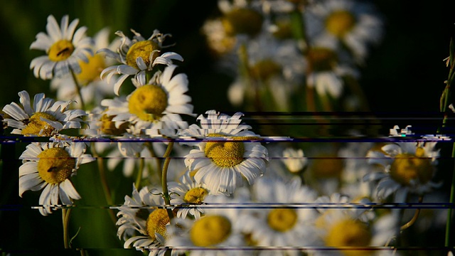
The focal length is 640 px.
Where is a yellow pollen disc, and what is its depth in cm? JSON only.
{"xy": [411, 168], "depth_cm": 24.8}
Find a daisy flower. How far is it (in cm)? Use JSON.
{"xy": [153, 102], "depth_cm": 24.3}
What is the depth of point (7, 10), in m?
0.249
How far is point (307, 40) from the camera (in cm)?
24.0
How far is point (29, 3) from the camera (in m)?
0.248
